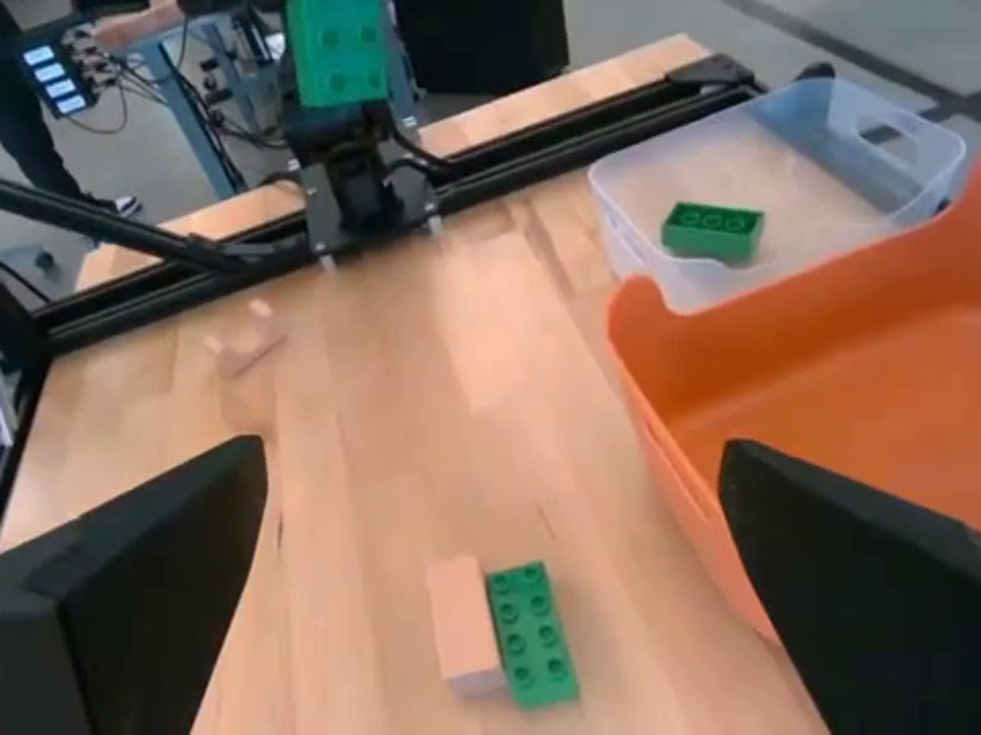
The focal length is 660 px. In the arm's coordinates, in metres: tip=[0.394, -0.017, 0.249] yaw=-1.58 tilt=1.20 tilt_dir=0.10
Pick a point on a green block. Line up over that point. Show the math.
Green block: pixel (530, 631)
Where the gripper would land: below the picture
Error right in the picture ≈ -0.024 m
Error up in the picture ≈ 0.080 m
Picture right, in the arm's axes = (cos(yaw), sin(yaw)) = (cos(-1.58), sin(-1.58)) = (-0.009, -1.000)
Picture up, in the arm's axes = (-sin(yaw), cos(yaw)) = (1.000, -0.009)
Move = error right × picture right + error up × picture up = -0.024 × (-0.009, -1.000) + 0.080 × (1.000, -0.009) = (0.080, 0.023) m
Target = tip + move = (0.394, -0.017) + (0.080, 0.023) = (0.474, 0.006) m
Length of the move = √(0.080² + 0.023²) = 0.083 m
Lined up before the move (within 0.02 m)? 0.083 ≥ 0.02, so no
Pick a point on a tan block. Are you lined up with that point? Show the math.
Tan block: pixel (458, 621)
Where the gripper would land: below the picture
Error right in the picture ≈ -0.059 m
Error up in the picture ≈ 0.085 m
Picture right, in the arm's axes = (cos(yaw), sin(yaw)) = (cos(-1.58), sin(-1.58)) = (-0.009, -1.000)
Picture up, in the arm's axes = (-sin(yaw), cos(yaw)) = (1.000, -0.009)
Move = error right × picture right + error up × picture up = -0.059 × (-0.009, -1.000) + 0.085 × (1.000, -0.009) = (0.086, 0.058) m
Target = tip + move = (0.394, -0.017) + (0.086, 0.058) = (0.480, 0.041) m
Length of the move = √(0.086² + 0.058²) = 0.104 m
Lined up (within 0.02 m)? 0.104 ≥ 0.02, so no
